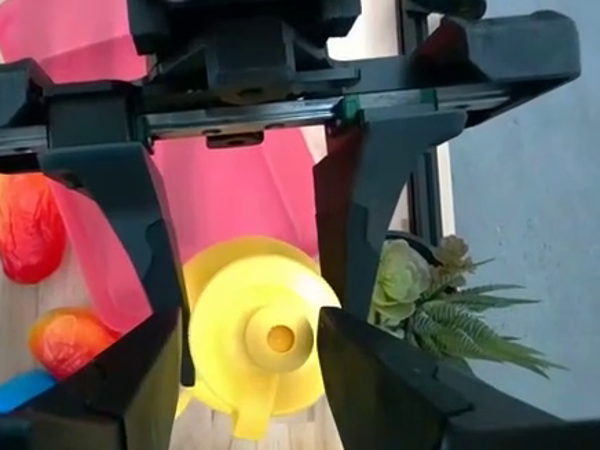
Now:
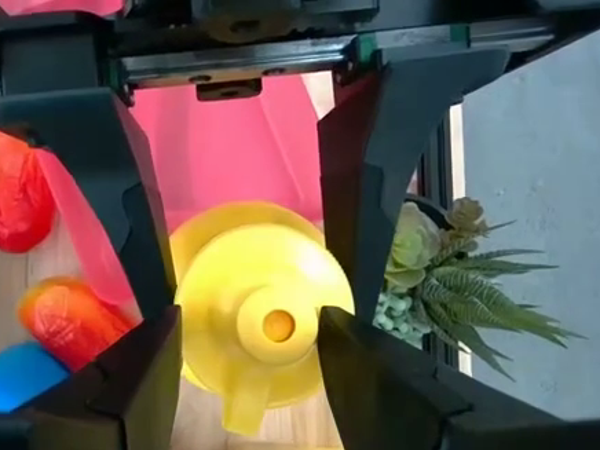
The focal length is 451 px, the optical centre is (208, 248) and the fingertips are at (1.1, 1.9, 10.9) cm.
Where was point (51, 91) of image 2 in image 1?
[94, 144]
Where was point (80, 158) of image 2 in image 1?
[112, 198]
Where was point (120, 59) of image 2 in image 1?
[144, 116]
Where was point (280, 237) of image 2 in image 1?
[280, 265]
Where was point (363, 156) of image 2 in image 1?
[351, 196]
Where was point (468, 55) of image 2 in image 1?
[432, 116]
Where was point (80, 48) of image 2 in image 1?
[114, 109]
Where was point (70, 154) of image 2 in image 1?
[104, 195]
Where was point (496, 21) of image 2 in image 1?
[458, 86]
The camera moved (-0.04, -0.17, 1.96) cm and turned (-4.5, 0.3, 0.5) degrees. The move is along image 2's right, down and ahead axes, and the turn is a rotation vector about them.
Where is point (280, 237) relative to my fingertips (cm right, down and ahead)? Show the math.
Match in image 1: (280, 265)
Lens distortion: small
With the camera's turn undone = (280, 265) rotated by (4.5, -0.3, -0.5) degrees = (278, 229)
Shift in y = 229 − 237 = -8 px, too small to triangulate
Depth ≈ 11.2 cm
Right of the camera = (x − centre x) × depth / focal length = (280 − 208) × 11.2 / 451 = 1.8 cm
Down from the camera = (y − centre y) × depth / focal length = (237 − 248) × 11.2 / 451 = -0.3 cm
From the fingertips = (right, down, depth) − fingertips = (1.8, -0.3, 11.2) − (1.1, 1.9, 10.9) = (0.7, -2.2, 0.3) cm
Between the fingers? no
